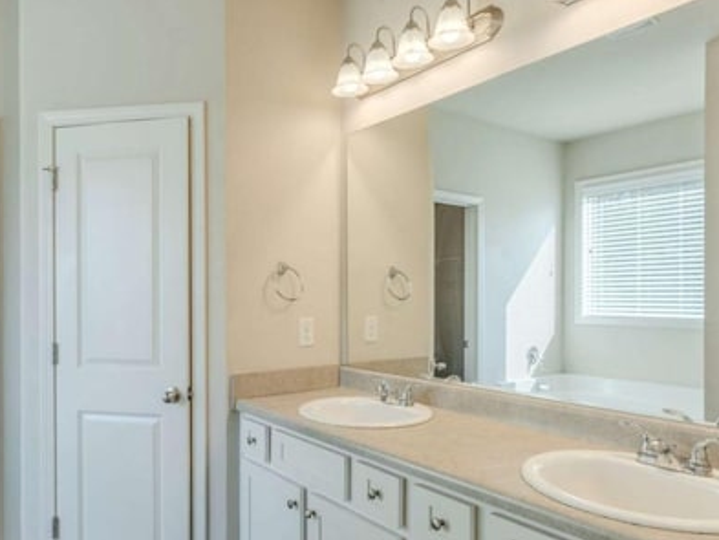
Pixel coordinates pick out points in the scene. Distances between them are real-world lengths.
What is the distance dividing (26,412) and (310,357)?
1.26 meters

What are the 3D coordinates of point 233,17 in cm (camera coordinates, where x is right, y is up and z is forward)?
(-52, 103, 231)

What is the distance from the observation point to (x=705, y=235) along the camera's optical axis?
1.63 meters

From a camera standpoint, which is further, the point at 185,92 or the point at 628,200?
the point at 185,92

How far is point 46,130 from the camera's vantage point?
2271mm

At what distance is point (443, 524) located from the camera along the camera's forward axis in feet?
4.63

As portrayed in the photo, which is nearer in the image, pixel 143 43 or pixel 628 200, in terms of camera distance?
pixel 628 200

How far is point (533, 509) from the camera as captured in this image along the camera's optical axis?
1.19m

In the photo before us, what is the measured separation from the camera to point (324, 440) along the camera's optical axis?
1.77 meters

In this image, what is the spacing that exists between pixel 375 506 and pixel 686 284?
1.07 m

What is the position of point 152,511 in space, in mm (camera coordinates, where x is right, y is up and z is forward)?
(-850, -993, 2175)

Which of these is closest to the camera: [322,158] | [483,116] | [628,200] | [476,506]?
[476,506]

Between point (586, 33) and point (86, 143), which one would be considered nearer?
point (586, 33)

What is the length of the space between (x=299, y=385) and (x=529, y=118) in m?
1.39

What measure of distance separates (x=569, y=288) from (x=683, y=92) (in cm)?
63

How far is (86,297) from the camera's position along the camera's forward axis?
2.24 metres

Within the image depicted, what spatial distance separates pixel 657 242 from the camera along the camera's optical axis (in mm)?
1746

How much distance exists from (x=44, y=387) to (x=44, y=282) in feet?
1.45

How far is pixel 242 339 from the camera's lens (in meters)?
2.28

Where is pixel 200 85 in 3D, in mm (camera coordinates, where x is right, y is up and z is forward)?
(-654, 749, 2269)

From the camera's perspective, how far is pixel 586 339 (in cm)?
188

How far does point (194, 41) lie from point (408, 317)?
1447 millimetres

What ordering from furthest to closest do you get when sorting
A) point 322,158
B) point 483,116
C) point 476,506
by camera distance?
point 322,158, point 483,116, point 476,506
